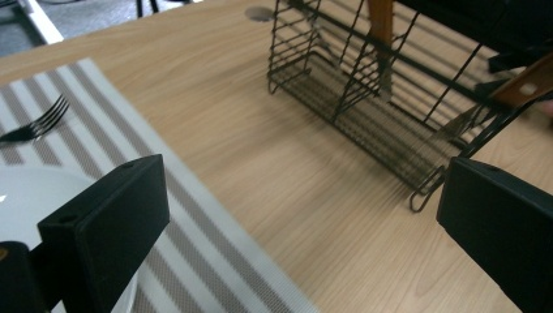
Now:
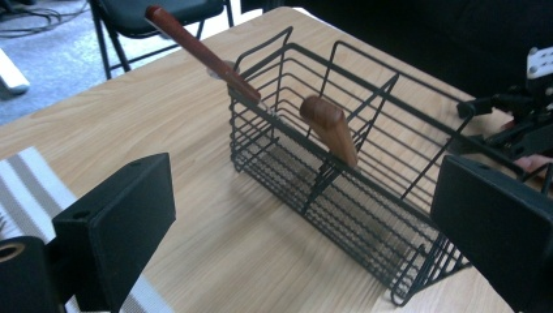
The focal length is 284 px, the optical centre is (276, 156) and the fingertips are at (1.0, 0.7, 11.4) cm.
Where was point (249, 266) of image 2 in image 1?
[279, 167]
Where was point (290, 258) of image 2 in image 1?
[316, 165]
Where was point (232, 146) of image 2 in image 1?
[271, 67]
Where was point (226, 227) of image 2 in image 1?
[259, 135]
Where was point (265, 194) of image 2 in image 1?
[296, 113]
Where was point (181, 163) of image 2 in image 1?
[219, 83]
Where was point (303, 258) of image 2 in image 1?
[328, 166]
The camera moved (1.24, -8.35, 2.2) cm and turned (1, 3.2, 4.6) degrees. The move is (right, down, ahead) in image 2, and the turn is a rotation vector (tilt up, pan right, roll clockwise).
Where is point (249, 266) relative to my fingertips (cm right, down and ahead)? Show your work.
Same point in image 1: (279, 167)
Lens distortion: small
With the camera's turn undone = (279, 167) rotated by (-1, -3.2, -4.6) degrees = (264, 172)
Disparity in y = 172 - 266 = -94 px
Pixels from centre = 172 - 156 = 16 px
Depth = (focal length * move down - pixels from centre * move ahead) / disparity = (284 * (-8.35) - 16 * 2.2) / (-94) = (-2371.4 - 35.2) / (-94) = -2406.6 / (-94) = 25.6 cm
Right of the camera = (x - centre x) * depth / focal length = (249 - 276) * 25.6 / 284 = -2.4 cm
Down from the camera = (y - centre y) * depth / focal length = (266 - 156) * 25.6 / 284 = 9.9 cm
Offset = (right, down, depth) - fingertips = (-2.4, 9.9, 25.6) - (1.0, 0.7, 11.4) = (-3.4, 9.2, 14.2) cm
Would the fingertips close on that exact spot? no
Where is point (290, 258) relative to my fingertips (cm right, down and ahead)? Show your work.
Same point in image 1: (316, 165)
Lens distortion: small
With the camera's turn undone = (316, 165) rotated by (-1, -3.2, -4.6) degrees = (301, 167)
Disparity in y = 167 - 258 = -91 px
Pixels from centre = 167 - 156 = 11 px
Depth = (focal length * move down - pixels from centre * move ahead) / disparity = (284 * (-8.35) - 11 * 2.2) / (-91) = (-2371.4 - 24.2) / (-91) = -2395.6 / (-91) = 26.3 cm
Right of the camera = (x - centre x) * depth / focal length = (290 - 276) * 26.3 / 284 = 1.3 cm
Down from the camera = (y - centre y) * depth / focal length = (258 - 156) * 26.3 / 284 = 9.4 cm
Offset = (right, down, depth) - fingertips = (1.3, 9.4, 26.3) - (1.0, 0.7, 11.4) = (0.3, 8.7, 14.9) cm
Would the fingertips close on that exact spot? no
